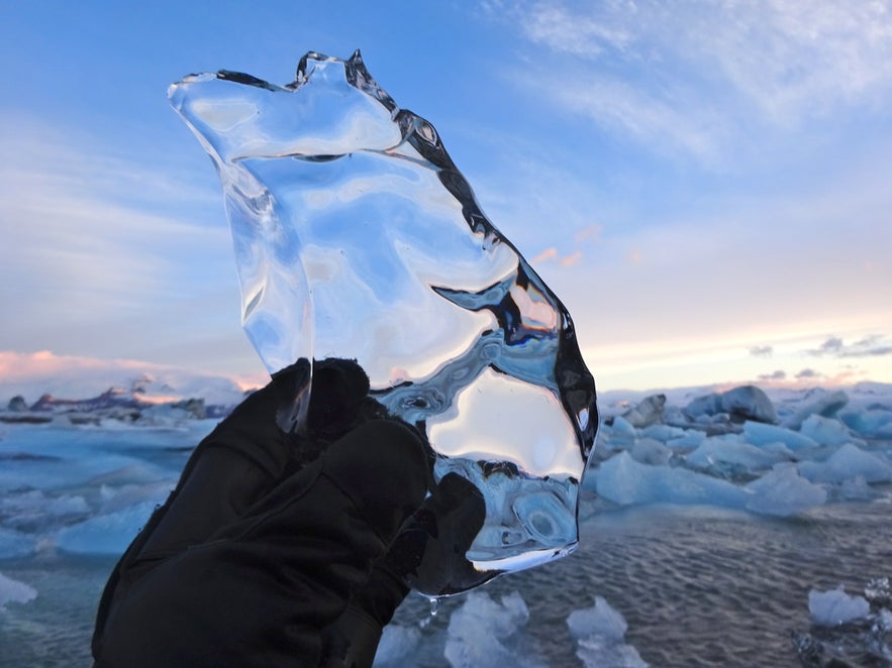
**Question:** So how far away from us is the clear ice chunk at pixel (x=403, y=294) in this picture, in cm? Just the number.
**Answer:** 38.8

